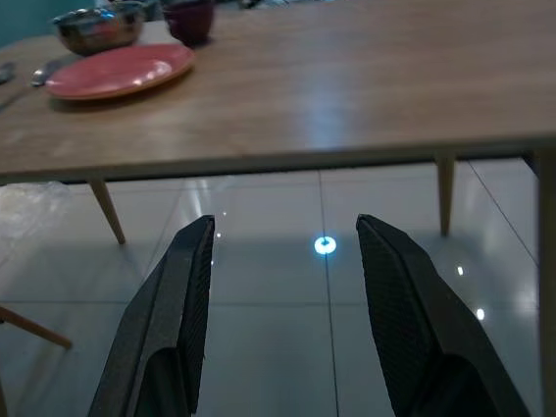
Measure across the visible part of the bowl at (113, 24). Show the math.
True size ≈ 15.9 cm
Edge pixels: (59, 38), (143, 17)
Apparent size = √((143 - 59)² + (38 - 17)²) = 87 px
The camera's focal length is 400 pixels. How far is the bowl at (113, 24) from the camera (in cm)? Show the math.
Distance from the camera = focal length · true size / apparent size = 400 · 15.9 / 87 = 73.1 cm
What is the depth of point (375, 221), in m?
0.110
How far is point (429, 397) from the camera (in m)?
0.071
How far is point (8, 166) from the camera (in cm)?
42.6
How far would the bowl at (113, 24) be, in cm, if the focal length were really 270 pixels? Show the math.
Distance from the camera = focal length · true size / apparent size = 270 · 15.9 / 87 = 49.3 cm
